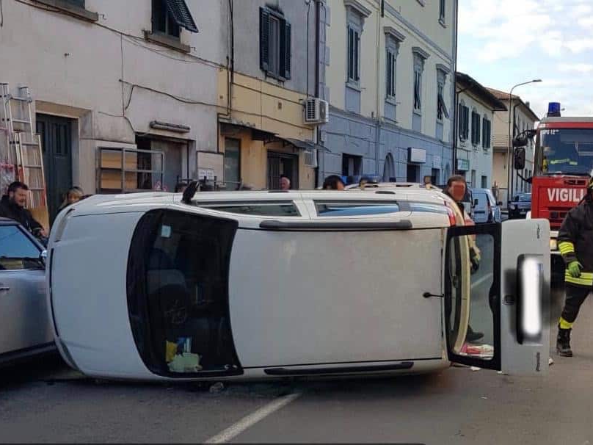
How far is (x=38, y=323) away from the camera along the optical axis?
6696 millimetres

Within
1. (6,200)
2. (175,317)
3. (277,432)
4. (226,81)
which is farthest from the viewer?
(226,81)

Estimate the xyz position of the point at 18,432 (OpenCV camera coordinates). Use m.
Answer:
(-1.43, 1.08, 4.07)

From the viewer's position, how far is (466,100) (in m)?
37.0

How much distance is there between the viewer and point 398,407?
562 centimetres

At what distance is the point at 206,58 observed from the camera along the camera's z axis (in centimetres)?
1489

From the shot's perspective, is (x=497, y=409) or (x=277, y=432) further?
(x=497, y=409)

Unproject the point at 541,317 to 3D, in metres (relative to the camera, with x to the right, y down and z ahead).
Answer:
(1.77, 0.69, 5.45)

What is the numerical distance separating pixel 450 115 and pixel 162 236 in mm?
29071

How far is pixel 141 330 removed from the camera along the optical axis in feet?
19.2

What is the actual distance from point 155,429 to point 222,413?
54cm

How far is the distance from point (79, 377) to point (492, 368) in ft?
11.6

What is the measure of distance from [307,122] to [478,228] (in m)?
13.8

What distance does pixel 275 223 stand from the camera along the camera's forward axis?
18.4 ft

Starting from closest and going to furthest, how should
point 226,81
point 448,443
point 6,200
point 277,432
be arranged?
point 277,432 → point 448,443 → point 6,200 → point 226,81

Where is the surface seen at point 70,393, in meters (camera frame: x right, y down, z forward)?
(-1.79, 1.35, 6.23)

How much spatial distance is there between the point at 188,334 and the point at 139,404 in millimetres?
624

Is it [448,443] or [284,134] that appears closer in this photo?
[448,443]

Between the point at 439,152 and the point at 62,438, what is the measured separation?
2774 cm

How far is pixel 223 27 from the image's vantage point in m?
15.3

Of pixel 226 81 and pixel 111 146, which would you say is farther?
pixel 226 81

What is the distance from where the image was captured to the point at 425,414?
5.62m

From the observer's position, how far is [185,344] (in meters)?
5.92
